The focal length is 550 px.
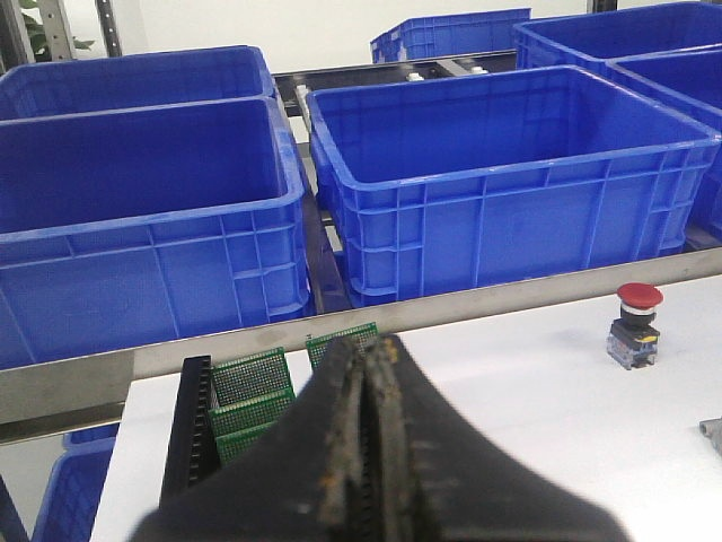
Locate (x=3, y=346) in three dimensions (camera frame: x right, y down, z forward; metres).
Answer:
(-0.346, 0.097, 0.538)

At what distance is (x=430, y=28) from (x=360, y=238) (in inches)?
54.19

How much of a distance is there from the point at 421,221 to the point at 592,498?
11.16 inches

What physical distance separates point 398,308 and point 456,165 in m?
0.351

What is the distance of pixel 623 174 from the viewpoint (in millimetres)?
592

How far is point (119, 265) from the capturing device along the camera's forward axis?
51.7 centimetres

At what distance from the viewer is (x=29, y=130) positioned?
2.363ft

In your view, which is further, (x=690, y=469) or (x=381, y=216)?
(x=381, y=216)

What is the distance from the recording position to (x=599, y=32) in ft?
3.760

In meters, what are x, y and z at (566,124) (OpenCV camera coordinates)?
(0.323, -0.191, 0.876)

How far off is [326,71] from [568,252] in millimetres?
974

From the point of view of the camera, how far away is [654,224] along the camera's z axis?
2.110 ft

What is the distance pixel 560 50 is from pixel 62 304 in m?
0.856

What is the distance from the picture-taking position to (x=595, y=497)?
40.8cm

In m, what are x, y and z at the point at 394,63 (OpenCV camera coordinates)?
(0.086, -0.486, 1.481)

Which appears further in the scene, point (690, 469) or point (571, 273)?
point (571, 273)

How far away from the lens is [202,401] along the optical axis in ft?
1.298

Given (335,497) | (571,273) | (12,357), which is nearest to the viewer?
(335,497)

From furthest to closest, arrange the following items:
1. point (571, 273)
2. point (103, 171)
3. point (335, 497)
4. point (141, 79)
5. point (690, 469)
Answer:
point (141, 79)
point (103, 171)
point (571, 273)
point (690, 469)
point (335, 497)

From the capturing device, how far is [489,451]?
7.4cm

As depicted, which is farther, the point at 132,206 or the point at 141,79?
the point at 141,79

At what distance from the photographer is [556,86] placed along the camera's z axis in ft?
2.800

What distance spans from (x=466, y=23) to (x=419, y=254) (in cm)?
136.7
